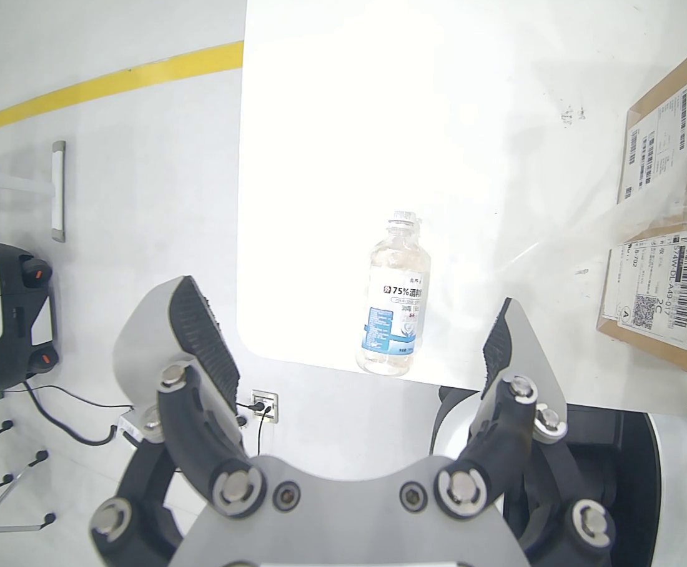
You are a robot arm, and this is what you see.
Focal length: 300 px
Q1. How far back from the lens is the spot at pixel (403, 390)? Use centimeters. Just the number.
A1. 97.3

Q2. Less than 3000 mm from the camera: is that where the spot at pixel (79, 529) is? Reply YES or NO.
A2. YES.

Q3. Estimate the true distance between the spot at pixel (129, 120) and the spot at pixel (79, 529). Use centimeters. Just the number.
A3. 215.6

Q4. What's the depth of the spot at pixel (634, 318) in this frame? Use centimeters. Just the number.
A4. 24.2

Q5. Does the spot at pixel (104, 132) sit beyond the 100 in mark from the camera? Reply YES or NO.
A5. NO.

